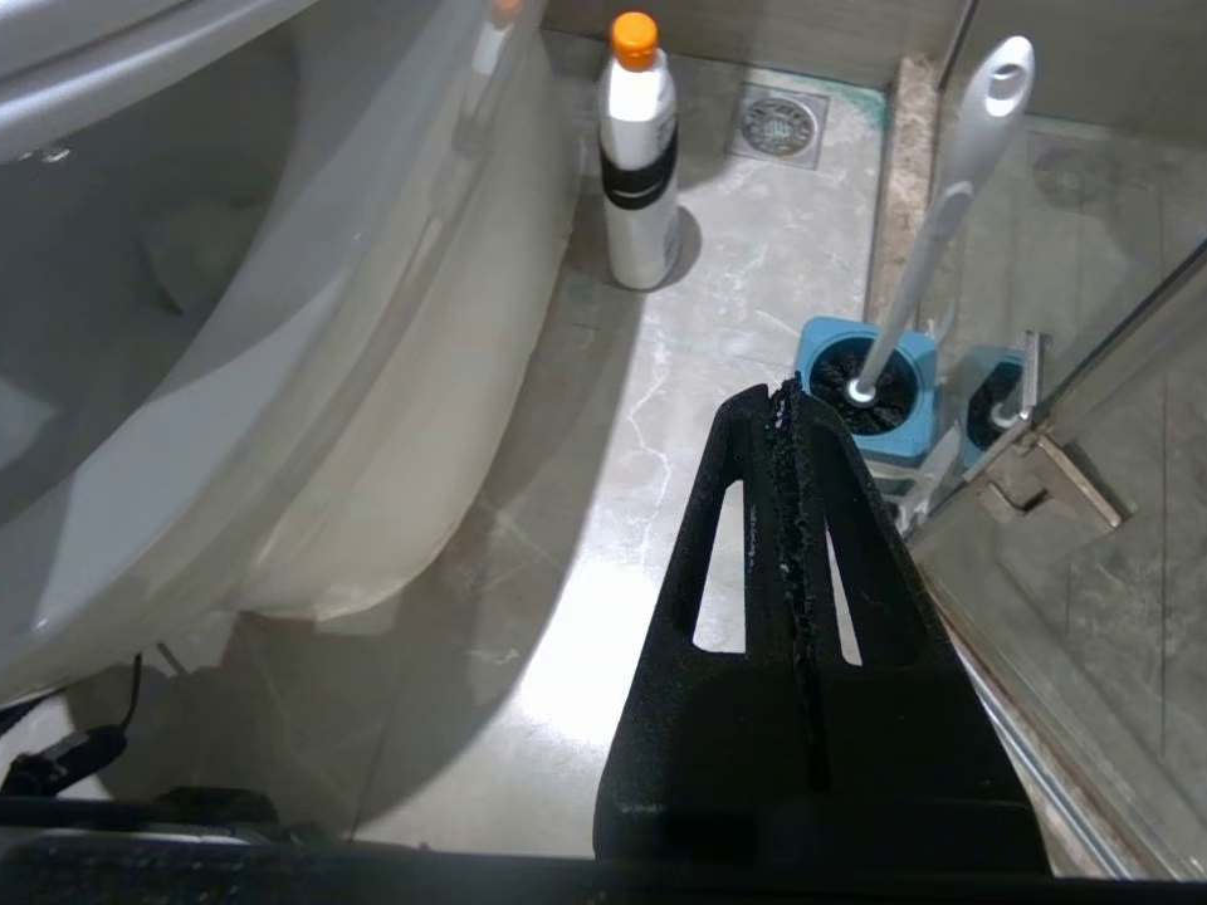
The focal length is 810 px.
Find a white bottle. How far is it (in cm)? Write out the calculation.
Position in the image: (640, 151)
Edge pixels: (600, 151), (678, 149)
Span in pixels = √((678 − 600)² + (151 − 149)²) = 78 px
Physical span ≈ 5.3 cm
Depth = focal length × physical span / span in pixels = 810 × 5.3 / 78 = 55.0 cm
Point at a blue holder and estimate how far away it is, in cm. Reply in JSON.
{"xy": [875, 391], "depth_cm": 51.0}
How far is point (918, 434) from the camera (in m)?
0.496
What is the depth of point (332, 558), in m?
0.493
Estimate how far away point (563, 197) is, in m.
0.682
